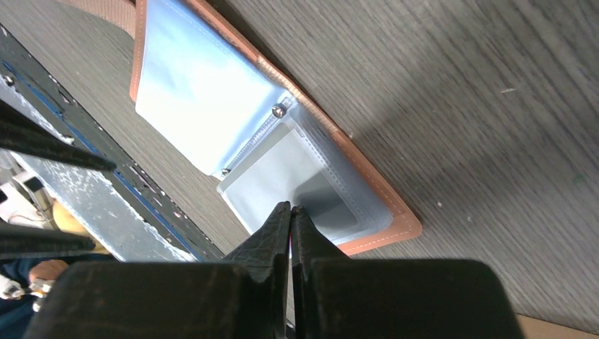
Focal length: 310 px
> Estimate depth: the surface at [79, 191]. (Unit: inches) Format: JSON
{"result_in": 19.4}
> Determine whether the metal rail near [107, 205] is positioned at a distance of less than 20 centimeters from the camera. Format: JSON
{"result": false}
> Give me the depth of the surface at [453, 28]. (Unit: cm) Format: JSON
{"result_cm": 8.4}
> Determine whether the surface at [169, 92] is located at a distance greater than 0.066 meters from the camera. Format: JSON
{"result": true}
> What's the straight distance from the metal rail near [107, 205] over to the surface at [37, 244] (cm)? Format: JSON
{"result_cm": 36.1}
